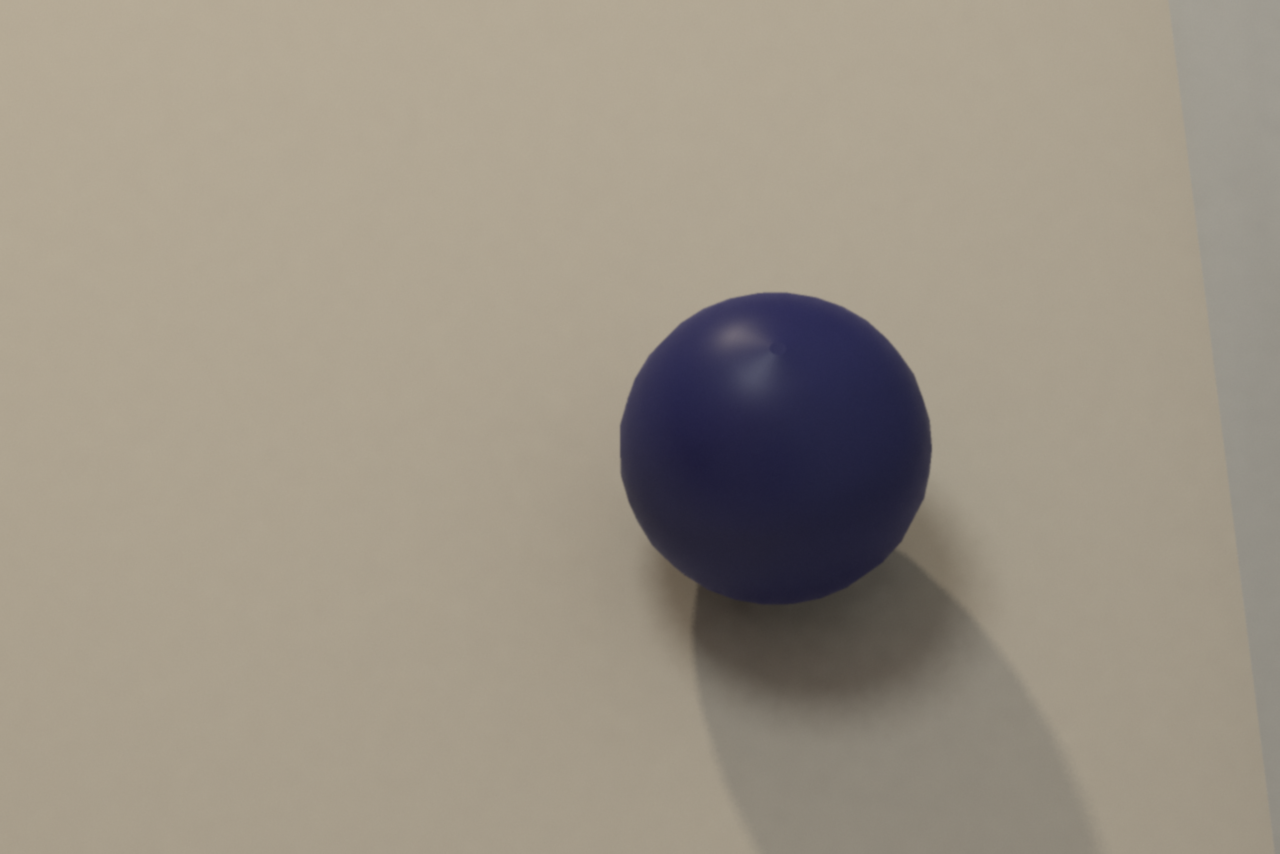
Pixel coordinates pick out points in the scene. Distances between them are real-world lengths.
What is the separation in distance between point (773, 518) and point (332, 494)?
0.08m

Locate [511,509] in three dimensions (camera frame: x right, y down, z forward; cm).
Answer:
(-2.0, 1.3, 53.7)

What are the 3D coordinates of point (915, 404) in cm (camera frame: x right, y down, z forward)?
(4.1, -0.3, 50.4)

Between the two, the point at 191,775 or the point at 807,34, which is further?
the point at 807,34

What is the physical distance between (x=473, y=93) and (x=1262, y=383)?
159 millimetres

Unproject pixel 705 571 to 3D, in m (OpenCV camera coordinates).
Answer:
(0.010, 0.022, 0.503)

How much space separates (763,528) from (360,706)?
0.230 ft

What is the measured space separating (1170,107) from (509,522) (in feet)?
0.47

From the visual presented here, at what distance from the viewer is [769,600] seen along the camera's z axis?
50.8 cm

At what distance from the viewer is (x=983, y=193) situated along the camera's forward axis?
22.73 inches

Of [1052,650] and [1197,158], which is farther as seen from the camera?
[1197,158]

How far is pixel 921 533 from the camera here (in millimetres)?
533

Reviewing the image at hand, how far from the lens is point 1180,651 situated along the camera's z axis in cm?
51.9

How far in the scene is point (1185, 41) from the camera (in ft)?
1.92

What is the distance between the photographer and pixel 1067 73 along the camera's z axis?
59.5cm

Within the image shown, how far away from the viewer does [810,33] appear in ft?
1.97

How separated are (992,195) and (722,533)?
0.11 metres

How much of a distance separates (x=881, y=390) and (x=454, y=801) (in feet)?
0.29

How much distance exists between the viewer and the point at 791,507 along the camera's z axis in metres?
0.49

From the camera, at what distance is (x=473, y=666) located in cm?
51.9
